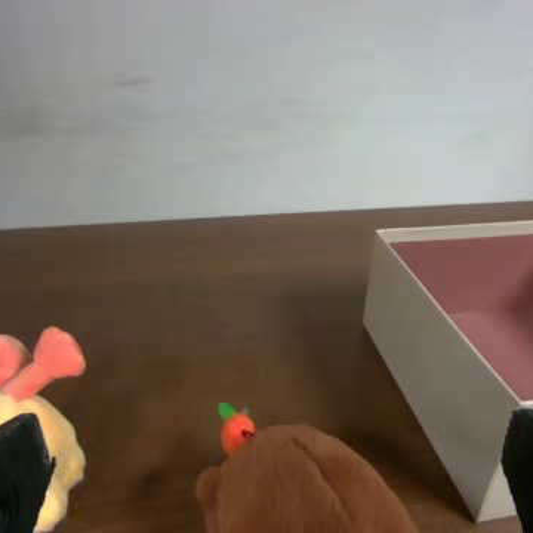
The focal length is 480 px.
Distance from the fingertips to the brown plush seen at (x=295, y=483): 0.106m.
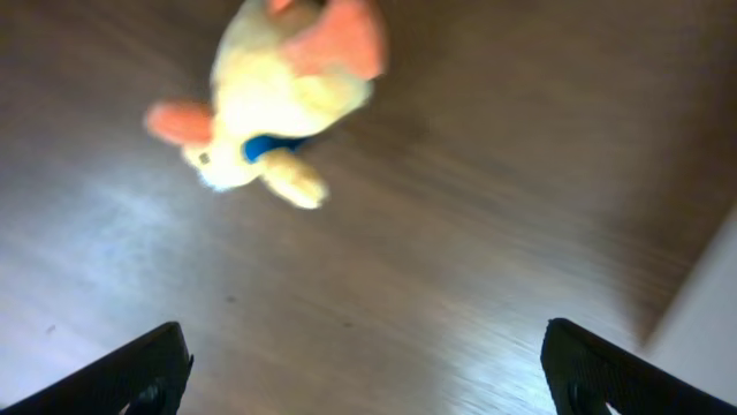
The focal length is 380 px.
Distance from the fingertips to the plush seen at (x=301, y=59): 0.122m.
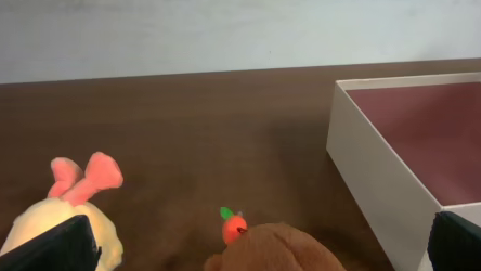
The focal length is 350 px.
Distance from the fingertips to the brown plush seen at (x=276, y=268): 0.106m.
